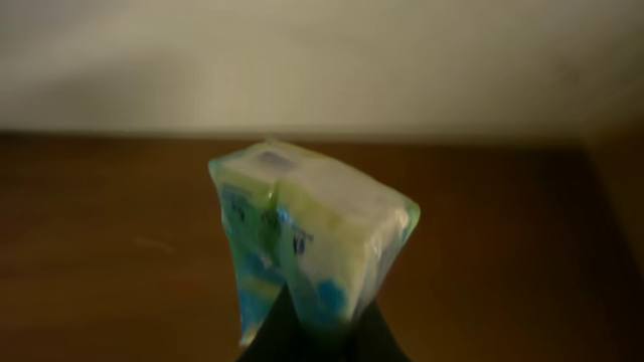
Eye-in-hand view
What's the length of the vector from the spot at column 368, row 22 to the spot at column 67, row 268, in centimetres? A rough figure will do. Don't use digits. Twenty-eight centimetres.
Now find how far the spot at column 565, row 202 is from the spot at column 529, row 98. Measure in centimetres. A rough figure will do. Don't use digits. Twenty centimetres.
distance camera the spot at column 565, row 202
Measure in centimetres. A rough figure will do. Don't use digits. Forty-four centimetres.
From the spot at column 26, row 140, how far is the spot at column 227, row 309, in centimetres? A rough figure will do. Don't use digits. Twenty-one centimetres.
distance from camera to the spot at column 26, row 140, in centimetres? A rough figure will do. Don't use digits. Twenty-six centimetres.
